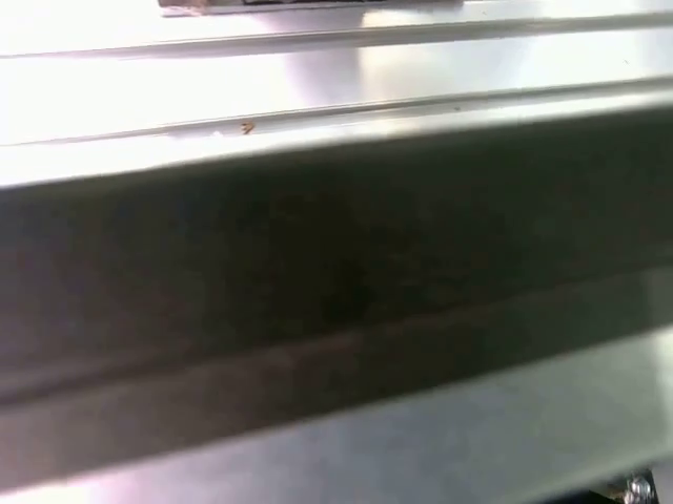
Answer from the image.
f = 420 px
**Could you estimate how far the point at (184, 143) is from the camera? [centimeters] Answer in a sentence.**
Measured from the camera, the point at (184, 143) is 19.7 centimeters away.

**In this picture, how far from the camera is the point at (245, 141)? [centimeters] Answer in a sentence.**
From the viewpoint of this photo, the point at (245, 141) is 20.3 centimeters away.

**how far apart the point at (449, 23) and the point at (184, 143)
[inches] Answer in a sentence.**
The distance separating the point at (449, 23) and the point at (184, 143) is roughly 6.1 inches.

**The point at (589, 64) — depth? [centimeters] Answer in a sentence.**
The point at (589, 64) lies at roughly 24.1 centimeters from the camera.

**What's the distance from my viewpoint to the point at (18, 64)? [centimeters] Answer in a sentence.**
Looking through the camera, the point at (18, 64) is about 18.0 centimeters away.

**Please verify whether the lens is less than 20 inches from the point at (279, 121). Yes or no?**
yes

